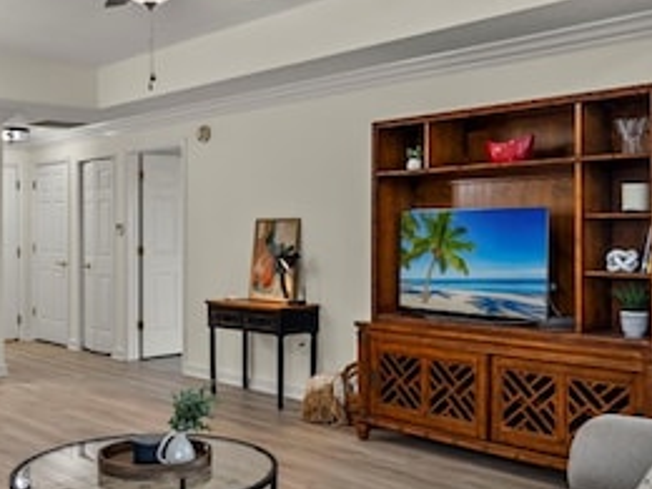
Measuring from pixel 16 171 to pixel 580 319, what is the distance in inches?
294

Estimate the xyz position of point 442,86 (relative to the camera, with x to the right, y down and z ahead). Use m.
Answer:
(0.72, -0.99, 5.46)

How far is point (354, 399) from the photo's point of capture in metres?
5.43

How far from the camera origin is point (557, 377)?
4279mm

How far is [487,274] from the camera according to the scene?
483 cm

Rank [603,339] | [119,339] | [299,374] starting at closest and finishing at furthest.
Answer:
1. [603,339]
2. [299,374]
3. [119,339]

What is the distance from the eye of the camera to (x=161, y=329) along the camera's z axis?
8479mm

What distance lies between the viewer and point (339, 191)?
6074 mm

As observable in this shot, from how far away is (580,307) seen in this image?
4385 mm

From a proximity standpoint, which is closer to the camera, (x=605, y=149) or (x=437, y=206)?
(x=605, y=149)

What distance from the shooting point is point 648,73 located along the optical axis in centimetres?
454

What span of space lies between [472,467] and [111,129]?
5.24 meters

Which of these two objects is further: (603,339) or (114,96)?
(114,96)

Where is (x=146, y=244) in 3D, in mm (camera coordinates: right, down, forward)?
(-1722, -2, 8281)

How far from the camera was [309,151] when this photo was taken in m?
6.29

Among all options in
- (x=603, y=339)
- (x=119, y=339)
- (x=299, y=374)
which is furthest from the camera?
(x=119, y=339)

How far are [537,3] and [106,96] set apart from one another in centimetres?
408

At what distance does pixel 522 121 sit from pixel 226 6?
6.33 feet

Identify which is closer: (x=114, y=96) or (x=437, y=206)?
(x=437, y=206)

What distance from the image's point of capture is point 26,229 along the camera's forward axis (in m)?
9.82

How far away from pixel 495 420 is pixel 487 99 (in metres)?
1.91

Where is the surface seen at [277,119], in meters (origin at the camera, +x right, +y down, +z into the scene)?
(-0.37, -0.95, 6.53)

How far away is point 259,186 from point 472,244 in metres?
2.25
